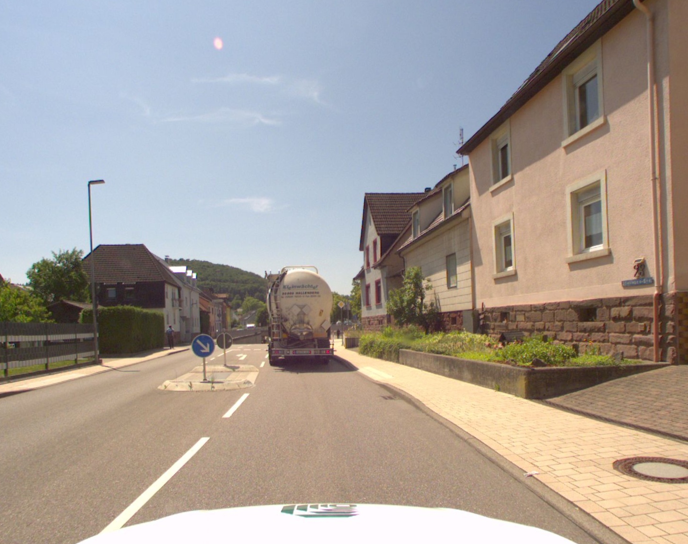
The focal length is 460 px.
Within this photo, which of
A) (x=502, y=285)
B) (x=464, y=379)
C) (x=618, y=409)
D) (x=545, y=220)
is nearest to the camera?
(x=618, y=409)

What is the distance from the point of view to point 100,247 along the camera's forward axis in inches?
2023

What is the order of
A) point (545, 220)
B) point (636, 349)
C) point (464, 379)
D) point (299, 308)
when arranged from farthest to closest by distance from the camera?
1. point (299, 308)
2. point (545, 220)
3. point (464, 379)
4. point (636, 349)

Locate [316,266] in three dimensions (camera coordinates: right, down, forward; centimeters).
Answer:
(-110, -16, 1772)

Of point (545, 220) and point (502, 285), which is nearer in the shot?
point (545, 220)

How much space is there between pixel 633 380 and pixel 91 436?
8.83 metres

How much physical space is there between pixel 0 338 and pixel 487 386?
44.5 feet

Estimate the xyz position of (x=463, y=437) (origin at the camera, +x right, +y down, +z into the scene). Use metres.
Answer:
(1.59, 2.19, 6.14)

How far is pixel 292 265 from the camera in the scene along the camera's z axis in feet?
57.9

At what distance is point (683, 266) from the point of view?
29.9ft

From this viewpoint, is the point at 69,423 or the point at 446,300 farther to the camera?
the point at 446,300

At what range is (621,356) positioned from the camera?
10.1m

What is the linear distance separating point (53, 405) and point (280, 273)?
370 inches

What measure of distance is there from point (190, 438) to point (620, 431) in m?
5.56

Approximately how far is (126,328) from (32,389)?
14.5 meters

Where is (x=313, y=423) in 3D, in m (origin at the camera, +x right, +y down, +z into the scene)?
(-0.50, 2.37, 7.13)

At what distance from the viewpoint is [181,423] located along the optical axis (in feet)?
22.8

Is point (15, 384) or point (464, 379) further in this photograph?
point (15, 384)

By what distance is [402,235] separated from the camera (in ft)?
99.4

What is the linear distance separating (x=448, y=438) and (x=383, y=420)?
1330 mm

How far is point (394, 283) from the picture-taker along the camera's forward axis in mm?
29991

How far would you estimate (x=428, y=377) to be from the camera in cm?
1216

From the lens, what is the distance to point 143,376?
1455cm
